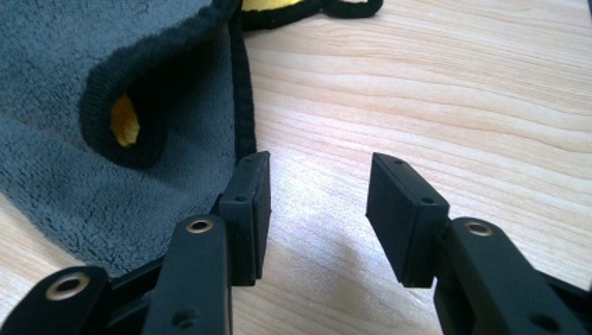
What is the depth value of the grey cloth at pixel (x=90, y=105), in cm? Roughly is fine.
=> Looks like 8 cm.
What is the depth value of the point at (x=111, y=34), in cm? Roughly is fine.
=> Looks like 9 cm.
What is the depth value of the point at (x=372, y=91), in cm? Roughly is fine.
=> Looks like 17 cm.
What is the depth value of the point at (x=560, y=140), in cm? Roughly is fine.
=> Looks like 15 cm.
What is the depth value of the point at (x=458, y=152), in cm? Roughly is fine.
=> Looks like 14 cm.
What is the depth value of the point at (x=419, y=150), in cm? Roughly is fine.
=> Looks like 15 cm.
